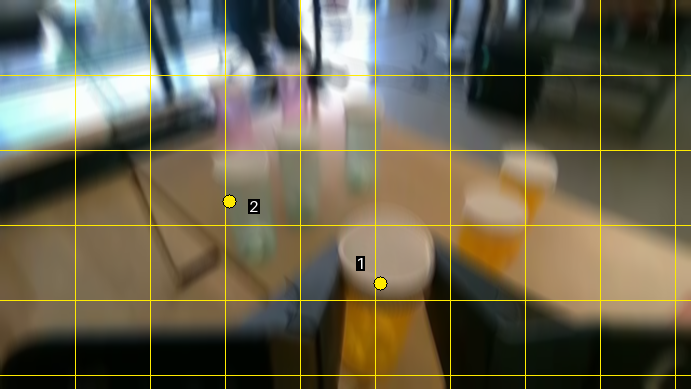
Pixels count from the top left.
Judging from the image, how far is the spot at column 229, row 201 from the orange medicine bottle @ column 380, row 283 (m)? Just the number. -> 0.12
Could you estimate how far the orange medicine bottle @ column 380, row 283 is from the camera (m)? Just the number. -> 0.09
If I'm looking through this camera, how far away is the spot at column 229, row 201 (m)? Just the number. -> 0.18
